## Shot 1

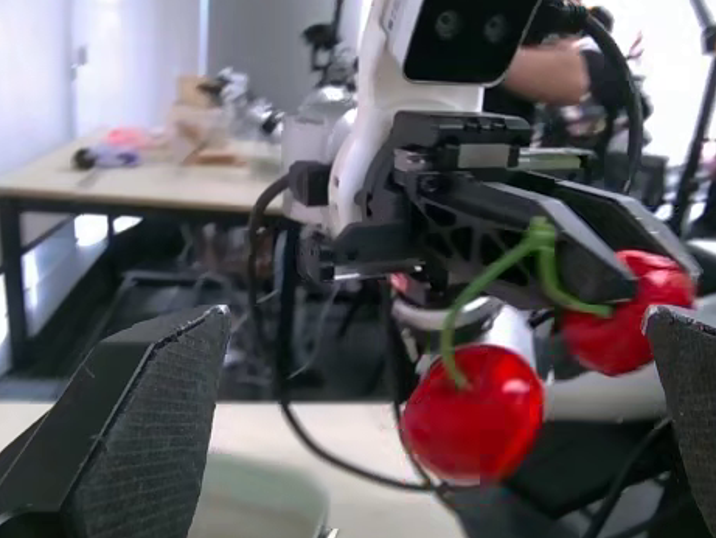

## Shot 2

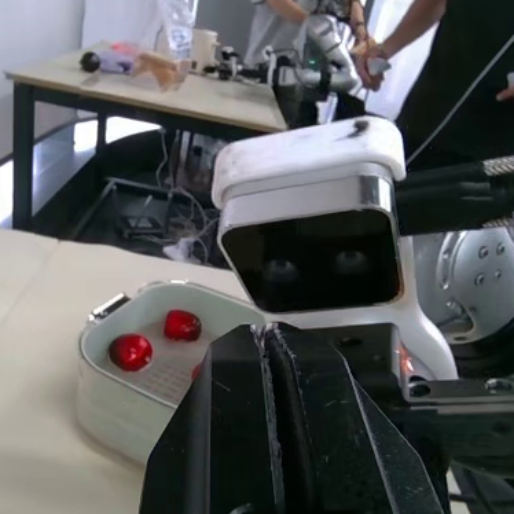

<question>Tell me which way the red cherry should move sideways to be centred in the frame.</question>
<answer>Right.</answer>
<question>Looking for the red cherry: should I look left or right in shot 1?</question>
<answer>Right.</answer>
